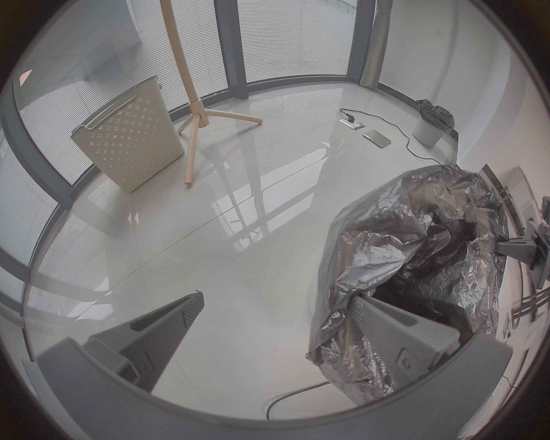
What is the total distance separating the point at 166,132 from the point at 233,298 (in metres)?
0.625

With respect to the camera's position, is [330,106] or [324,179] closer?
[324,179]

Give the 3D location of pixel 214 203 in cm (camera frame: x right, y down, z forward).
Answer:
(-18.4, -5.2, 43.6)

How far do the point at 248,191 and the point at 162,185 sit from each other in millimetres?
359

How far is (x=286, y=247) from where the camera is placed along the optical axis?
0.369 m

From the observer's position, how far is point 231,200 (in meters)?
0.440

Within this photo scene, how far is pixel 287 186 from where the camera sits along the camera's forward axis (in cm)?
46.1

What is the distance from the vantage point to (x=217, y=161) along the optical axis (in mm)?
528

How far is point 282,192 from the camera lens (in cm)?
45.0

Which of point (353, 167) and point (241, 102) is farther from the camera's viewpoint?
point (241, 102)

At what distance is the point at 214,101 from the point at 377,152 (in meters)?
1.049

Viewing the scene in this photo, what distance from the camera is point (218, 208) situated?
428 millimetres

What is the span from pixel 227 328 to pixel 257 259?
0.176 m

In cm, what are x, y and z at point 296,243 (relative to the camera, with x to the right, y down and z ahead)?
(5.7, 5.8, 37.3)

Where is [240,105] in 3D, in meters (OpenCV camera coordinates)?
(-0.218, -0.734, 0.792)

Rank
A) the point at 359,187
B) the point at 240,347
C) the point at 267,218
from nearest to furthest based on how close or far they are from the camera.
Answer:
the point at 240,347 → the point at 267,218 → the point at 359,187

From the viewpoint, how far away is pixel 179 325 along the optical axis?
60 mm

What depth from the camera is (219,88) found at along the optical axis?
0.812 metres

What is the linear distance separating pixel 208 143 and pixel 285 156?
1.181ft

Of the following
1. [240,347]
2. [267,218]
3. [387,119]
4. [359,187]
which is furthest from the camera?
[387,119]

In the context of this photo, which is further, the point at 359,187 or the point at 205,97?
the point at 205,97

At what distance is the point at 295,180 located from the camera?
47.1cm

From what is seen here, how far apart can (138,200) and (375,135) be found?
1136 mm
